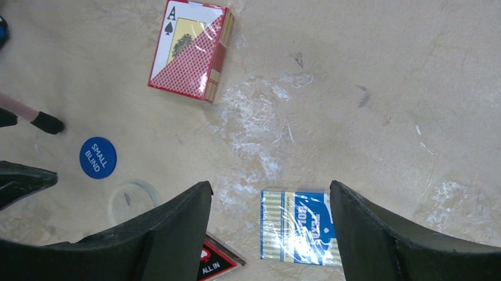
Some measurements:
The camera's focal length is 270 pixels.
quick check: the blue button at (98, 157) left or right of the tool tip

The answer is left.

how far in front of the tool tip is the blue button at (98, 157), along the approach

The blue button at (98, 157): 13.0 cm.

